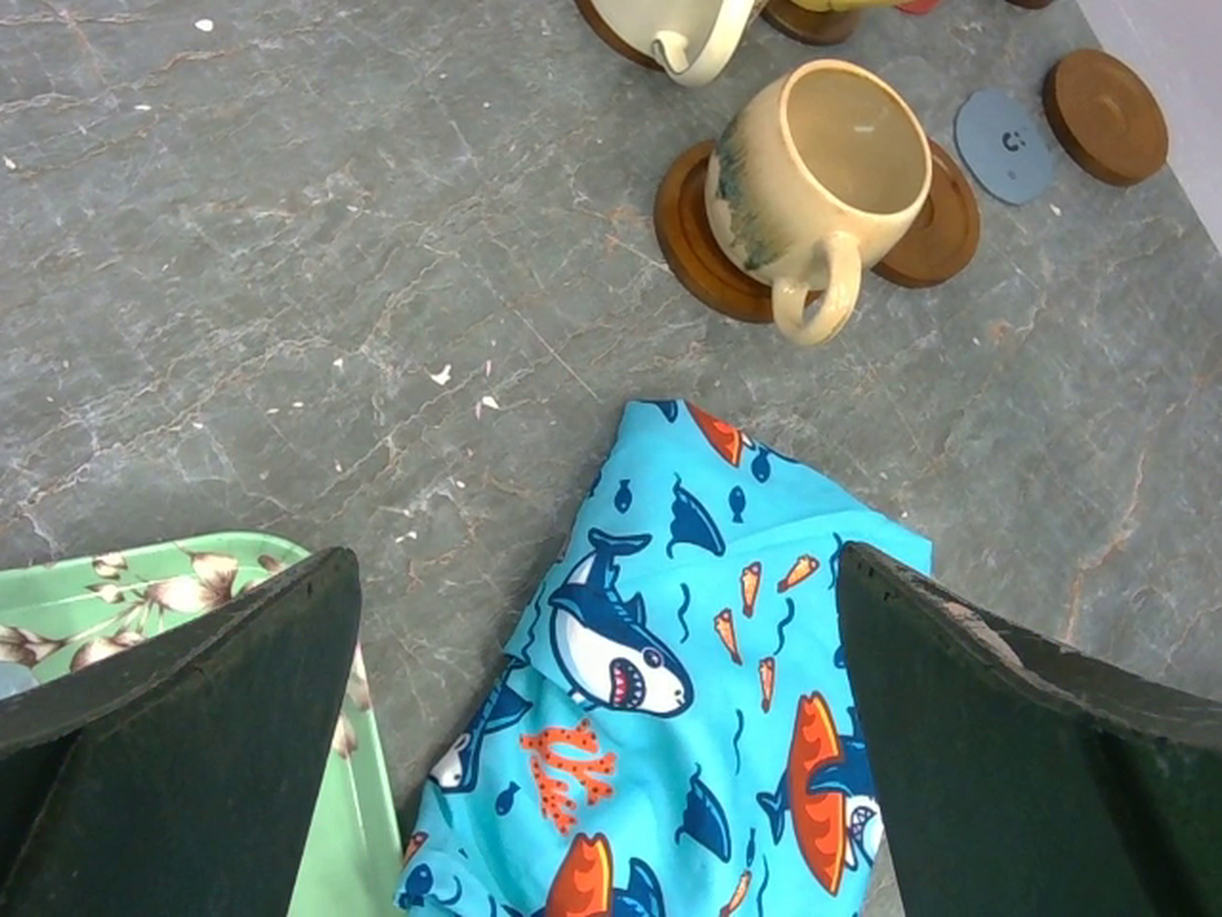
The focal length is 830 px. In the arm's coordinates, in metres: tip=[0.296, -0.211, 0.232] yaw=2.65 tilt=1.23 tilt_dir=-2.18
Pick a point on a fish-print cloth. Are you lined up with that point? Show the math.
Fish-print cloth: pixel (650, 784)
Spot straight below the gripper: (431, 664)
Gap right in the picture ≈ 0.087 m
Gap up in the picture ≈ -0.048 m
Picture right, in the arm's axes = (cos(yaw), sin(yaw)) = (cos(2.65), sin(2.65)) = (-0.882, 0.472)
Picture up, in the arm's axes = (-sin(yaw), cos(yaw)) = (-0.472, -0.882)
Move = gap right * picture right + gap up * picture up = 0.087 * (-0.882, 0.472) + (-0.048) * (-0.472, -0.882) = (-0.054, 0.083) m
Target = tip + move = (0.296, -0.211) + (-0.054, 0.083) = (0.242, -0.128) m
Distance to move = sqrt((-0.054)^2 + 0.083^2) = 0.099 m
Lined up (within 0.02 m)? 0.099 >= 0.02, so no
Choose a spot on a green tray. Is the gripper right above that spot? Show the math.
Green tray: pixel (48, 616)
Spot straight below the gripper: (431, 664)
Gap right in the picture ≈ -0.142 m
Gap up in the picture ≈ 0.013 m
Picture right, in the arm's axes = (cos(yaw), sin(yaw)) = (cos(2.65), sin(2.65)) = (-0.882, 0.472)
Picture up, in the arm's axes = (-sin(yaw), cos(yaw)) = (-0.472, -0.882)
Move = gap right * picture right + gap up * picture up = -0.142 * (-0.882, 0.472) + 0.013 * (-0.472, -0.882) = (0.119, -0.078) m
Target = tip + move = (0.296, -0.211) + (0.119, -0.078) = (0.415, -0.289) m
Distance to move = sqrt(0.119^2 + (-0.078)^2) = 0.142 m
Lined up (within 0.02 m)? 0.142 >= 0.02, so no
